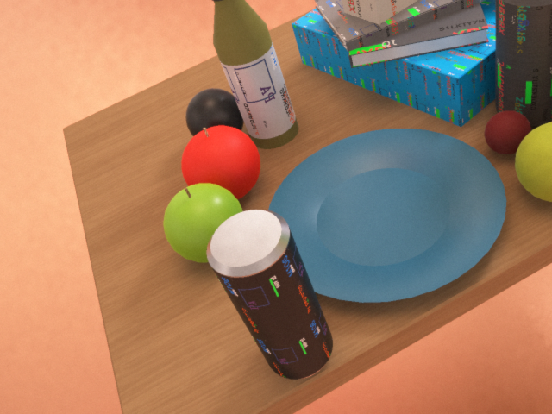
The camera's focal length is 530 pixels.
If I'm looking through this camera, how far away is the can at pixel (272,291)? A rough figure will do. Answer: 32 cm from the camera.
quick q: the ball at pixel (213,110) under 100 cm from the cam? (Y/N) Answer: Y
Q: distance between the plate at pixel (392,213) and the ball at pixel (213,110)? A rough figure will do. Answer: Approximately 23 cm.
Work out how far the surface at (182,342) is from the can at pixel (272,291). A rough figure will do. Answer: ~16 cm
Report the depth value at the plate at pixel (392,213). A rough figure will do. Answer: Somewhere near 48 cm.
Which is the more faraway one, the surface at (182,342) or the surface at (544,380)? Answer: That's the surface at (544,380).
what is distance of the surface at (86,284) to the camera
A rough figure will do. Answer: That's 169 cm.
